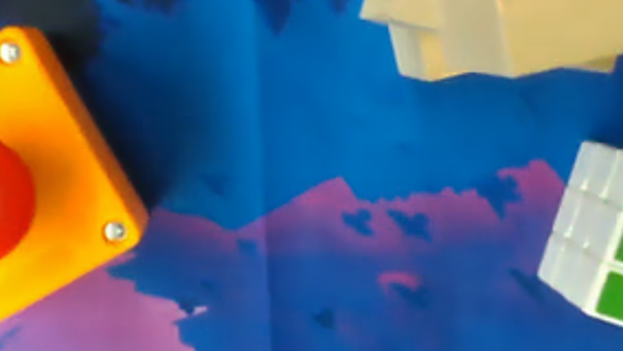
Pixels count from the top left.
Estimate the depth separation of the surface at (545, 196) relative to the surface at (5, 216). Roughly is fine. I'd say 10cm.
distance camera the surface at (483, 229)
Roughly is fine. I'd estimate 38cm.
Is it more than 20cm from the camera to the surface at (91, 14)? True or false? true
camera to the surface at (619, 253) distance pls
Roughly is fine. Roughly 33cm.
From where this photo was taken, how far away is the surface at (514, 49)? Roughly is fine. I'd estimate 20cm.
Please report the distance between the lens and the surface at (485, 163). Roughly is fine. Maybe 38cm.
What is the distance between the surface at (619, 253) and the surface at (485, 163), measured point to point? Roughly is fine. Around 7cm, point to point.
